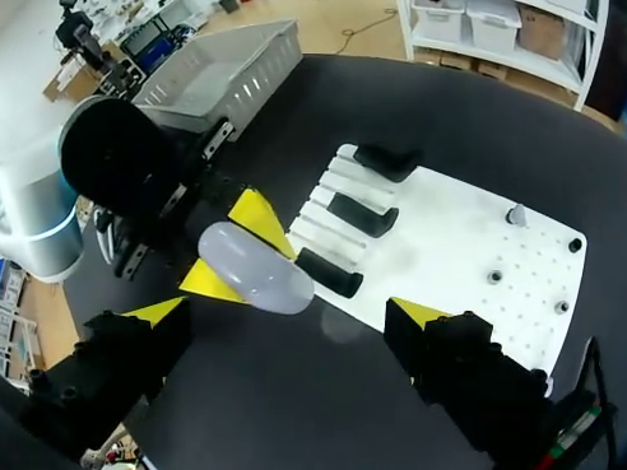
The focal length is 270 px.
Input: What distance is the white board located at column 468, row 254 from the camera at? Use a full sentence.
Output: The white board located at column 468, row 254 has a depth from the camera of 206 mm.
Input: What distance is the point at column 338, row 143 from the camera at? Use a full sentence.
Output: The point at column 338, row 143 has a depth from the camera of 303 mm.
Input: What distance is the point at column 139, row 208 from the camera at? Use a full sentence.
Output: The point at column 139, row 208 has a depth from the camera of 155 mm.
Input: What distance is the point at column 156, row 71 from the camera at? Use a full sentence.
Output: The point at column 156, row 71 has a depth from the camera of 452 mm.
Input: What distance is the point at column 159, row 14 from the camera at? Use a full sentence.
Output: The point at column 159, row 14 has a depth from the camera of 2362 mm.
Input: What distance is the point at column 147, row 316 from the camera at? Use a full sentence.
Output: The point at column 147, row 316 has a depth from the camera of 78 mm.
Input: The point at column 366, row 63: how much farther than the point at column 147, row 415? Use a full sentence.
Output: The range offset of the point at column 366, row 63 beyond the point at column 147, row 415 is 106 mm.
